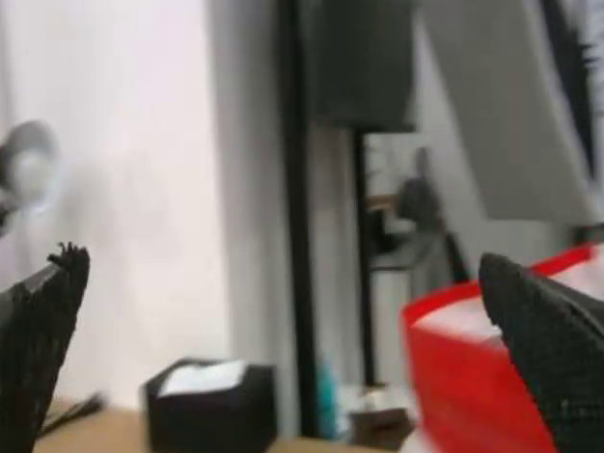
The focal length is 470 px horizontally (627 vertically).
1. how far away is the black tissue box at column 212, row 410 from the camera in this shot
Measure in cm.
It's about 69.3 centimetres away.
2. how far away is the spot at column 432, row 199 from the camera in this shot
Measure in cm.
It's about 265.5 centimetres away.
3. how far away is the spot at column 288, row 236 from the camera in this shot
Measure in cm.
It's about 89.5 centimetres away.
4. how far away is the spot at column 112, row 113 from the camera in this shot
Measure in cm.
It's about 88.7 centimetres away.
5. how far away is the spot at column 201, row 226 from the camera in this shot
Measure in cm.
It's about 83.7 centimetres away.
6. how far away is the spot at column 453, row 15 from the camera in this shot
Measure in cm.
It's about 150.1 centimetres away.
